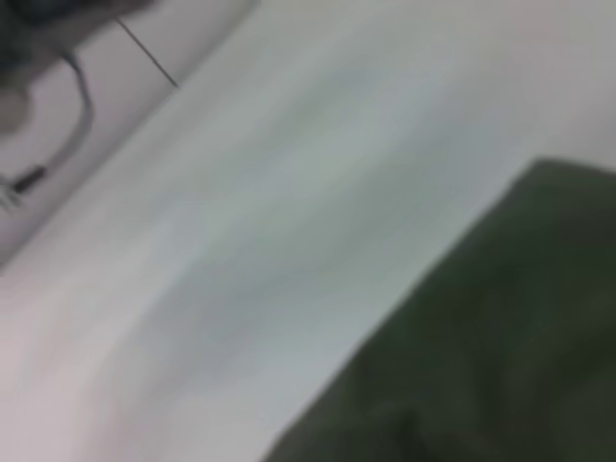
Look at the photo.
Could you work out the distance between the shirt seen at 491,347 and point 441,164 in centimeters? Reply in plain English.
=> I get 15.0 cm.
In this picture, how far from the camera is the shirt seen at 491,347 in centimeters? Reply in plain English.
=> About 25.1 cm from the camera.
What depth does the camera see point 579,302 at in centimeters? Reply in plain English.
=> Estimated at 24.4 cm.
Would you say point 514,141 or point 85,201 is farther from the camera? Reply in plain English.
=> It's point 85,201.
